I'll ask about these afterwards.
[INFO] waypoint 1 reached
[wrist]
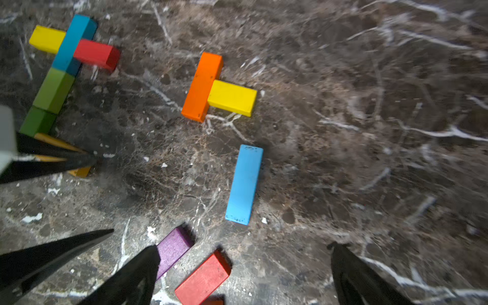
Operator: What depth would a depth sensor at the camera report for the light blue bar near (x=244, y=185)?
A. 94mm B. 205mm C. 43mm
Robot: B.
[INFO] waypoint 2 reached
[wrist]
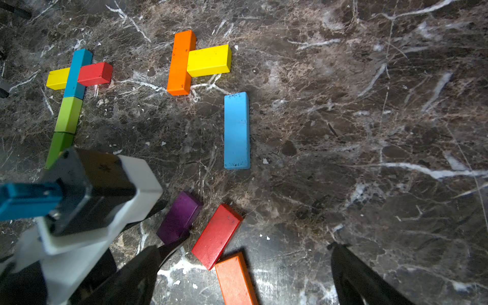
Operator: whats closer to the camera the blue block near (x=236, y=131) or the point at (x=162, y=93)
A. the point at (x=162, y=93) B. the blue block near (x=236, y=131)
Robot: B.
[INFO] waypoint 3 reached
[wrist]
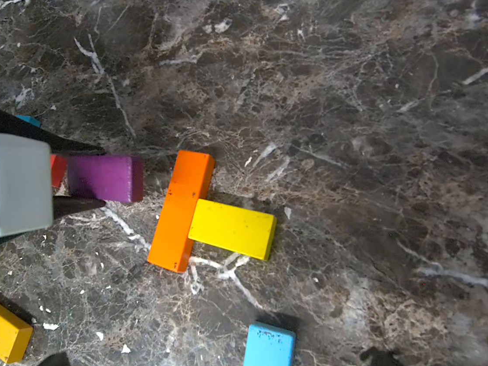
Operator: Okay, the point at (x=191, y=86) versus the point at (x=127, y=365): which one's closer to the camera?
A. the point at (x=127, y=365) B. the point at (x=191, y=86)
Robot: A.
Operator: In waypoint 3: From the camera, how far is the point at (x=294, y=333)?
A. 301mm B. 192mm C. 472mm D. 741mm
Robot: B.
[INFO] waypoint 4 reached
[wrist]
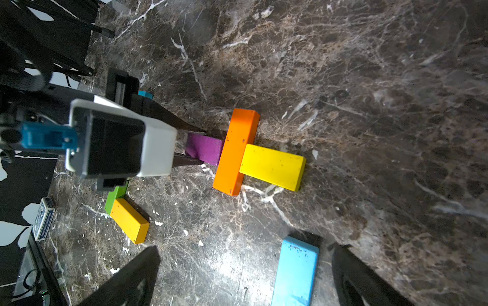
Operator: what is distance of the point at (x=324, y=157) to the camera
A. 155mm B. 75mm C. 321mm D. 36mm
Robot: A.
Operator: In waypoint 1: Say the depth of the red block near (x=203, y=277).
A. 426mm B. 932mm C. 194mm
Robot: C.
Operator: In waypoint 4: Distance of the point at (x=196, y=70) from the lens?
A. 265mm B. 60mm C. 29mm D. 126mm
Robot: A.
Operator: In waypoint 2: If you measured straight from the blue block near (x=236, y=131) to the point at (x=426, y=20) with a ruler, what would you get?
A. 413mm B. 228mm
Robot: B.
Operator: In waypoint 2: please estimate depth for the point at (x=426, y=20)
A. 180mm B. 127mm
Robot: A.
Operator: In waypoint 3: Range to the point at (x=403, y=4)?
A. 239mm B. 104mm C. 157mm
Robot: A.
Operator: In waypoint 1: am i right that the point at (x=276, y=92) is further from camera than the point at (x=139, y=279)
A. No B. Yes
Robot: B.
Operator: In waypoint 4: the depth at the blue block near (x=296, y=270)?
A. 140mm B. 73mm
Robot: A.
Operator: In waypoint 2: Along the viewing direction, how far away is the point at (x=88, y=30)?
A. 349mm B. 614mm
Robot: A.
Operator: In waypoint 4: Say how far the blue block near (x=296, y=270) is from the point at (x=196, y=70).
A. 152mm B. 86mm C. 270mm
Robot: C.
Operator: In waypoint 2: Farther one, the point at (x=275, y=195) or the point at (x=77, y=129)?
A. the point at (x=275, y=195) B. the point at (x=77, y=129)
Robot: B.
